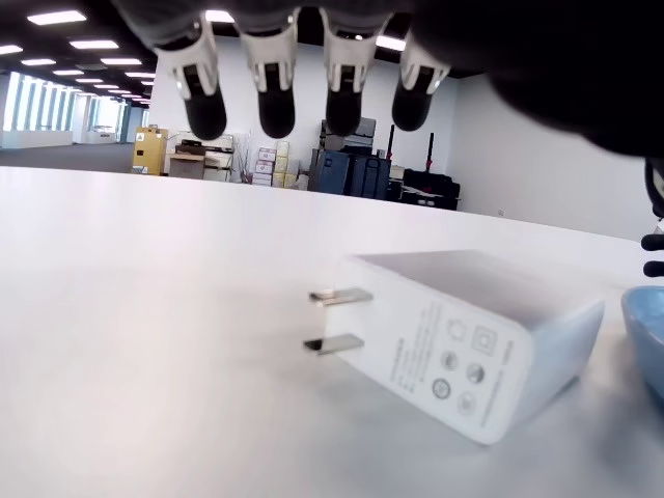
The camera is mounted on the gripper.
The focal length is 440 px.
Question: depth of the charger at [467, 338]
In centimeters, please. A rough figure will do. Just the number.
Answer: 9

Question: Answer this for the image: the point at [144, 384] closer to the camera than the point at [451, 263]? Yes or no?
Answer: Yes.

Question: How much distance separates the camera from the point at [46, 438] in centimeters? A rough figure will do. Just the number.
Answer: 7

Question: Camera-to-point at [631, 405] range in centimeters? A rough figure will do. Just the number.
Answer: 11

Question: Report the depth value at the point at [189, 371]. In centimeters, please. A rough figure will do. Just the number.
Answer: 11

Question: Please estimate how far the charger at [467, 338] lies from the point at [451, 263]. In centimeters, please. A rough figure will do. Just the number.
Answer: 5

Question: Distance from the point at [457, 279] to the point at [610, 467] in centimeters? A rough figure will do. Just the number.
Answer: 7

